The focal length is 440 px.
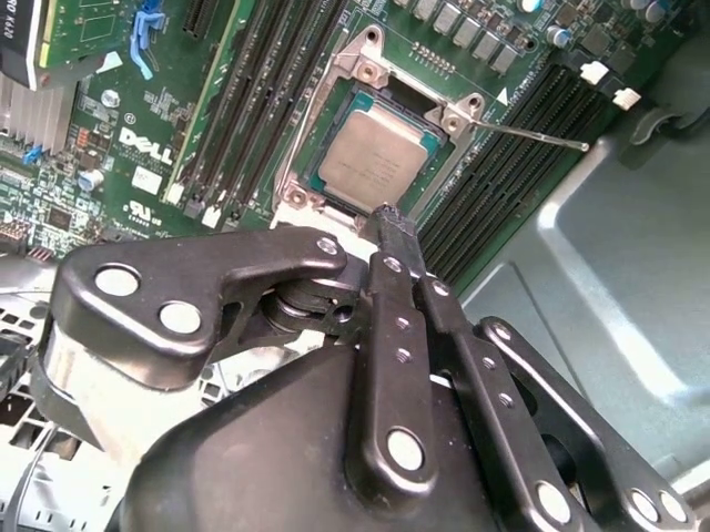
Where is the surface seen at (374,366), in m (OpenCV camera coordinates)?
(0.004, 0.018, 0.077)

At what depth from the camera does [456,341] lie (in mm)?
103

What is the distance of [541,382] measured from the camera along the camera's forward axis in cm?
10.9

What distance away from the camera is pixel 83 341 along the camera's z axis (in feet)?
0.220

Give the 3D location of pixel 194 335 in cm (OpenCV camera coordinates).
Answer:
(-2.5, 1.1, 6.8)

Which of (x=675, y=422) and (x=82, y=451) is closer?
(x=675, y=422)

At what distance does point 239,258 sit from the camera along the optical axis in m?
0.091

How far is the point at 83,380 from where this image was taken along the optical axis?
0.230ft

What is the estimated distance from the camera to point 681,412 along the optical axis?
13.1cm

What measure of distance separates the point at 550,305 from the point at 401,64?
128mm

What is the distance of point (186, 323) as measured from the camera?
6.9cm

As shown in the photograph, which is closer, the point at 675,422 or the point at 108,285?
the point at 108,285

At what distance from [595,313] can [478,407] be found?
0.117 meters

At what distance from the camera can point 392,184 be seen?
0.218 metres

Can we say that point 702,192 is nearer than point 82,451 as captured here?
Yes

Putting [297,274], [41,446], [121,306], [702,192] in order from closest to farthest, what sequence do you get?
[121,306] → [297,274] → [702,192] → [41,446]

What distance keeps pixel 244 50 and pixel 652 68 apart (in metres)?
0.183

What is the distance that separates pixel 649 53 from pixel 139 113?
23.5 cm

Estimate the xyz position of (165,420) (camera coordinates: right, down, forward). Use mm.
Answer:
(-29, 24, 67)

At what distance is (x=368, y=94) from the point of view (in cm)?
19.8

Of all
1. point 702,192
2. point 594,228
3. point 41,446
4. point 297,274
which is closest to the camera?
point 297,274

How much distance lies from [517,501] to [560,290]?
14.9 centimetres
